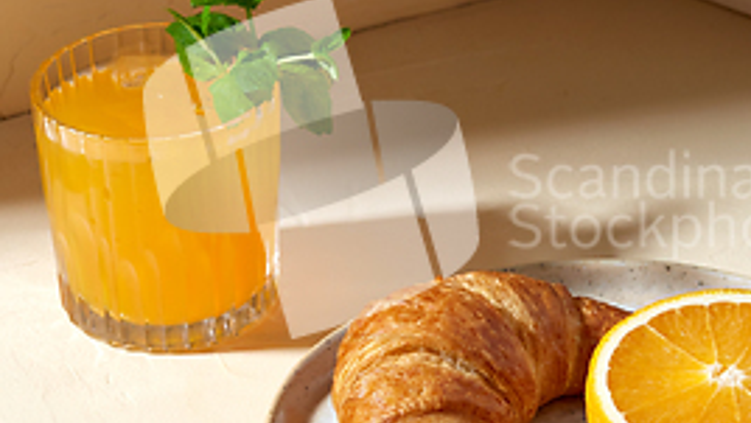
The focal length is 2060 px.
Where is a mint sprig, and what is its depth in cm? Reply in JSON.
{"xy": [256, 54], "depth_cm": 67.0}
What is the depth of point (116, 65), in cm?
72.4
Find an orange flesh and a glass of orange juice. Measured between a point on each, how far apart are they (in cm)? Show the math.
Orange flesh: at (721, 376), depth ≈ 58.7 cm
Glass of orange juice: at (130, 203), depth ≈ 67.6 cm
Offset across the image ≈ 18.9 cm
Depth offset = 67.6 - 58.7 = 8.9 cm
Distance = sqrt(offset across the image^2 + depth offset^2) = sqrt(18.9^2 + 8.9^2) = 20.9 cm
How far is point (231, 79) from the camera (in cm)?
66.7
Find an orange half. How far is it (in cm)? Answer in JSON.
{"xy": [721, 410], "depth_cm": 57.6}
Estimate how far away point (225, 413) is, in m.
0.672
